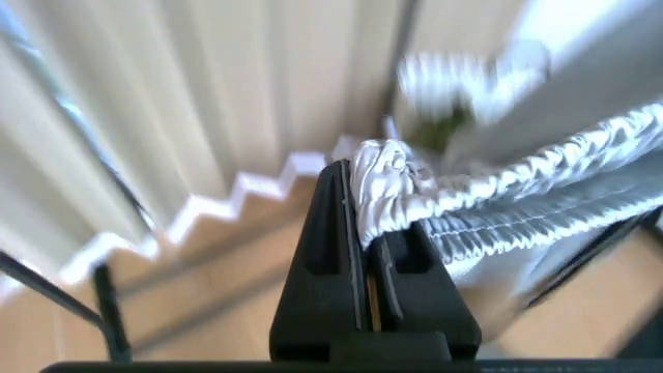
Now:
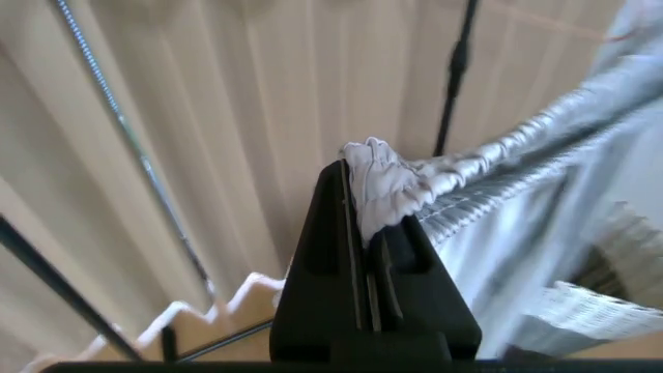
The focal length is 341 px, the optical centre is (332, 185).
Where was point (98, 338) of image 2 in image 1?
[8, 279]
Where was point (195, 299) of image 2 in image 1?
[126, 229]
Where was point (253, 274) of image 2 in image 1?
[194, 196]
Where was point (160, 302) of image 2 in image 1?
[81, 231]
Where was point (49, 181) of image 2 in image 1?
out of view
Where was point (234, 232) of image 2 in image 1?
[165, 148]
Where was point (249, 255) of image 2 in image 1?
[186, 176]
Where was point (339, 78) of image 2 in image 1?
out of view
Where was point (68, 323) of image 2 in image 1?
out of view
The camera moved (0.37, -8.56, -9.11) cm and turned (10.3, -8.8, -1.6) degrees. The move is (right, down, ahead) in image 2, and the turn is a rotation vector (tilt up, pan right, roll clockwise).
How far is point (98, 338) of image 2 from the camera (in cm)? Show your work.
Same point in image 1: (8, 279)
Lens distortion: small
Corrected for the turn = (8, 279) rotated by (-10.3, 8.8, 1.6) degrees = (77, 325)
Shift in x = 77 − 98 = -21 px
Pixels from centre = 77 − 332 = -255 px
Depth = (focal length × move right − pixels from centre × move ahead) / shift = (341 × 0.37 − (-255) × (-9.11)) / (-21) = (126.17 − 2323.05) / (-21) = -2196.88 / (-21) = 104.6 cm
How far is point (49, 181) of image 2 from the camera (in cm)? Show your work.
Same point in image 1: out of view, so can't triangulate
Depth by eye ≈ 67.6 cm
